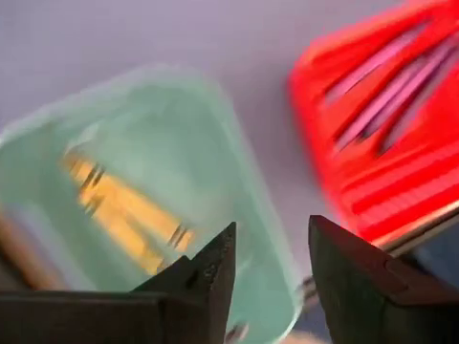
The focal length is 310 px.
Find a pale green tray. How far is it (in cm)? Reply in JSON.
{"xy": [13, 162], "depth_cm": 13.4}
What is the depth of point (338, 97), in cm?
20.0
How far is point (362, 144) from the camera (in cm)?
21.5
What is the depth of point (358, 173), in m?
0.22
